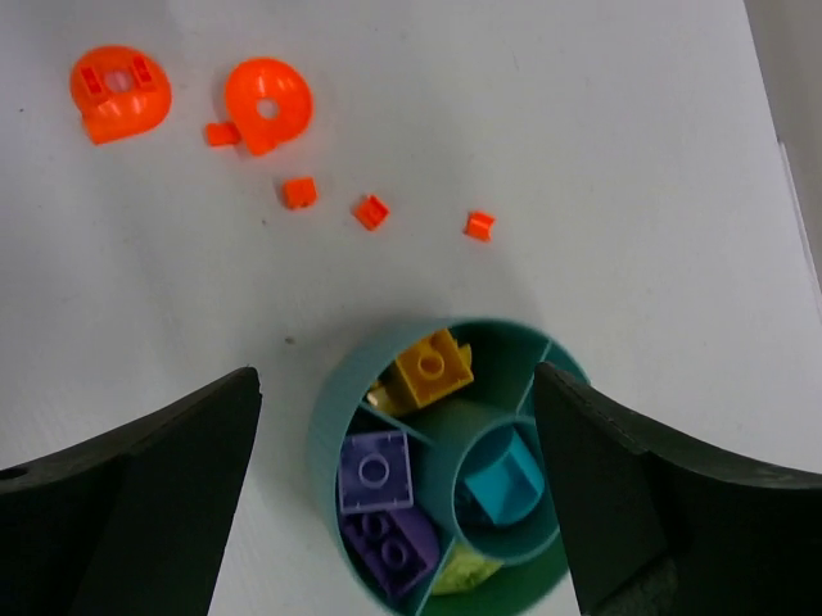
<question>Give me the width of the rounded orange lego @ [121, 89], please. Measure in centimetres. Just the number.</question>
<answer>4.6</answer>
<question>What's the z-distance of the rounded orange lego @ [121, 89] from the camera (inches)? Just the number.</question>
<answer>10.1</answer>
